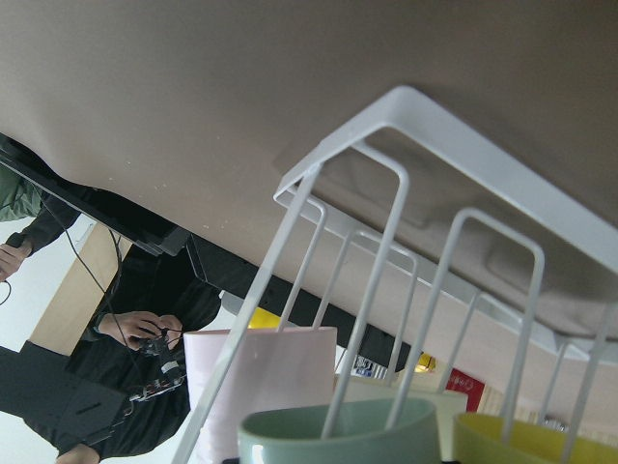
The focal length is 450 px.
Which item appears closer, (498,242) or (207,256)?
(498,242)

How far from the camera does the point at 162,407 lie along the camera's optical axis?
155.5 cm

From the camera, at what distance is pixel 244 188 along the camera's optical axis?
303 mm

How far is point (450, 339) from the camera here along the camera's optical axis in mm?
500

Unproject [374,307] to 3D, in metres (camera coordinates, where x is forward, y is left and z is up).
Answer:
(0.515, -0.074, -0.084)

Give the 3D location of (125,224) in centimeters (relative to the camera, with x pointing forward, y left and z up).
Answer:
(57.9, 23.8, 1.3)

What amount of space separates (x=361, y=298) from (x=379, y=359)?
0.208 m

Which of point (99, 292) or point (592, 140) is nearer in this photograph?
point (592, 140)

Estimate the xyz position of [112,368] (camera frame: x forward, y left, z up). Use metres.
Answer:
(1.489, 0.654, -0.445)

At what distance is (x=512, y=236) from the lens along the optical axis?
0.643 feet

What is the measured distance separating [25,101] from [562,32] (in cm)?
35.8

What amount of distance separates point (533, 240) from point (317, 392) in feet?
0.382

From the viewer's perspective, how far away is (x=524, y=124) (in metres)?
0.132

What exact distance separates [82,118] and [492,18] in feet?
0.954

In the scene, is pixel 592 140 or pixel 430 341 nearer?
pixel 592 140

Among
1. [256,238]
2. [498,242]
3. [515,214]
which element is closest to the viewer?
[515,214]

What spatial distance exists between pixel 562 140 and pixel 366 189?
4.01 inches

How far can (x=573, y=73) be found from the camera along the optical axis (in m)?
0.108

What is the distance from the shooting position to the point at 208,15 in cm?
14.8

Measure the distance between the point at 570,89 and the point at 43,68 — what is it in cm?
26.5

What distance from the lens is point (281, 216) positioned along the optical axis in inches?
12.96

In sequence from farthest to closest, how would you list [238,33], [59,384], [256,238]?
[59,384] > [256,238] > [238,33]

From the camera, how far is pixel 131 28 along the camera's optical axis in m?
0.175
